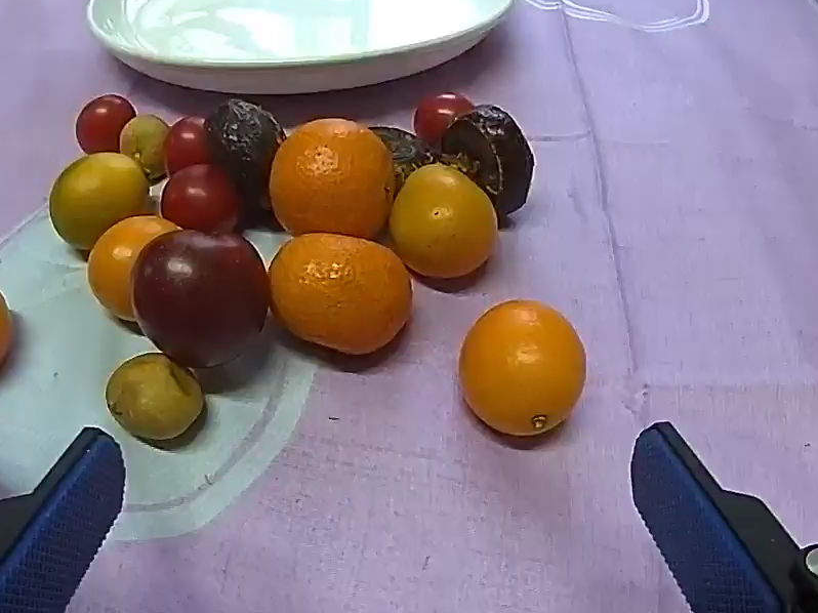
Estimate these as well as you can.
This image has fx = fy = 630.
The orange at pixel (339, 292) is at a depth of 7in.
